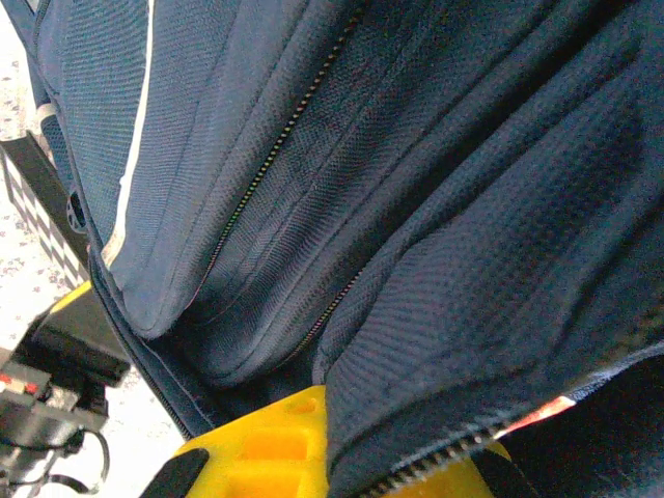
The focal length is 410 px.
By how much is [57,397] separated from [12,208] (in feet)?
2.201

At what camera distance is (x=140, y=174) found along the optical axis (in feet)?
0.488

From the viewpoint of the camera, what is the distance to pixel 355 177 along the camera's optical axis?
100 mm

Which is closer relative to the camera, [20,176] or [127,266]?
[127,266]

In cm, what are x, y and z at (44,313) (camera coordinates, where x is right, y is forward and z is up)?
(-19.4, 26.9, -4.3)

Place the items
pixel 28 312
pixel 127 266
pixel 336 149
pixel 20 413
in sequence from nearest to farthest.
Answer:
pixel 336 149
pixel 127 266
pixel 20 413
pixel 28 312

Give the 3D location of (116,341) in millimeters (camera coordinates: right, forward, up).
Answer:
(-145, 269, -62)

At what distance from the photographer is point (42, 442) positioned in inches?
9.86

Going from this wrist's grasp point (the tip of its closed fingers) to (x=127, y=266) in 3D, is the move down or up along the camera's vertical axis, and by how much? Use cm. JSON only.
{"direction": "up", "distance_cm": 2.8}

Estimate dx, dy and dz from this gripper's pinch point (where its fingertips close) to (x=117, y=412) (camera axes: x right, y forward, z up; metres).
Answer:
(-0.395, 0.641, -0.263)

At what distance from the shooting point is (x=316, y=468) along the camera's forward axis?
0.058 metres

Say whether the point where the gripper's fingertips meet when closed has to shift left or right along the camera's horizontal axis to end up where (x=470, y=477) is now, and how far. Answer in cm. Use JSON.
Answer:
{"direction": "right", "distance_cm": 1.8}

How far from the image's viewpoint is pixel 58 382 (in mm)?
239

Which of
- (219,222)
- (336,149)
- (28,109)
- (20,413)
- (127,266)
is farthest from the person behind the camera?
(28,109)

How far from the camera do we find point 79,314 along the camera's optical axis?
10.11 inches

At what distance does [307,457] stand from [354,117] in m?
0.070

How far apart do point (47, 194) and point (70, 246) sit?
3.36 inches

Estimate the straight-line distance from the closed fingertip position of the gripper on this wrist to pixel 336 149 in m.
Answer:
0.060

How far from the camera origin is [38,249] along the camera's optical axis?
74.2 centimetres

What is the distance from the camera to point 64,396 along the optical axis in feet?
0.785

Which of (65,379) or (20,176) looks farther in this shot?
(20,176)

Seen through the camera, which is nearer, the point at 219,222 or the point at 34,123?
the point at 219,222

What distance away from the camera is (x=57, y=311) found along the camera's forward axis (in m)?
0.252

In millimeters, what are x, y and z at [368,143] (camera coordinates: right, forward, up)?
(8, 95, 25)

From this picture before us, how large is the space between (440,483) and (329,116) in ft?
0.250

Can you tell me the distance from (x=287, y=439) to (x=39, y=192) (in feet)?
2.209

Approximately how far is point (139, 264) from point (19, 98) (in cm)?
60.5
